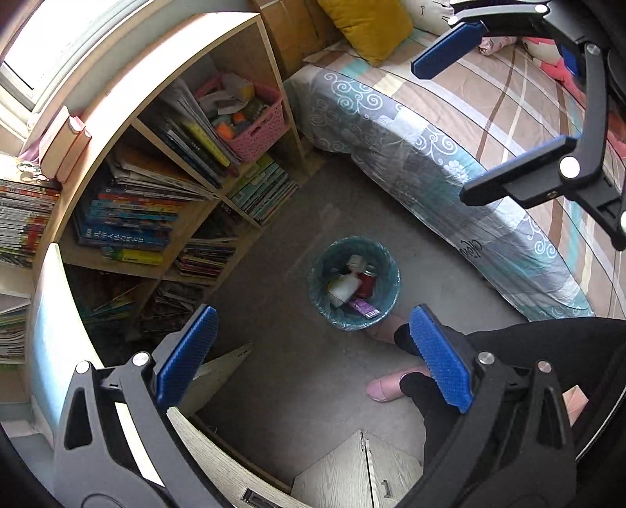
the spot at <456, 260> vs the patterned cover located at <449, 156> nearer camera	The patterned cover located at <449, 156>.
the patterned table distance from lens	Not in this picture.
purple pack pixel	<363, 307>
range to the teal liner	78.3 centimeters.
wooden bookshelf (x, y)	<164, 176>
